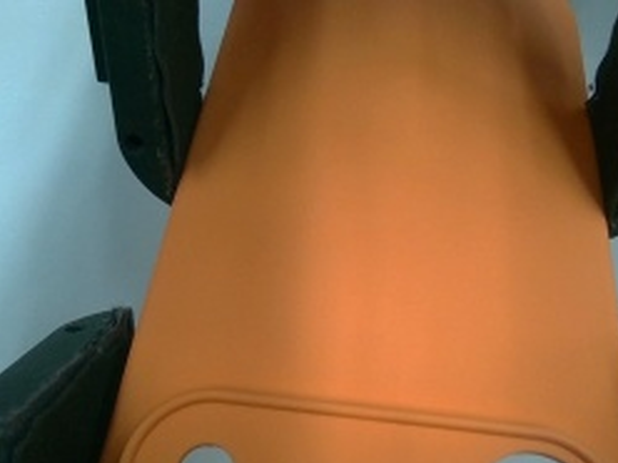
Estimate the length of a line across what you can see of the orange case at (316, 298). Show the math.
Actual size ≈ 7.2 cm
Edge pixels: (148, 298), (616, 298)
Apparent size = 616 - 148 = 468 px
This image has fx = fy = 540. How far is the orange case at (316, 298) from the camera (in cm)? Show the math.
Depth = focal length · actual size / apparent size = 540 · 7.2 / 468 = 8.3 cm
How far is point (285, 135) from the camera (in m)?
0.096
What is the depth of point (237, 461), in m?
0.071
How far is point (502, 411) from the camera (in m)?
0.075
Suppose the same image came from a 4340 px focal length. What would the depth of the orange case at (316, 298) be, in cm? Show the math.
Depth = focal length · actual size / apparent size = 4340 · 7.2 / 468 = 66.8 cm
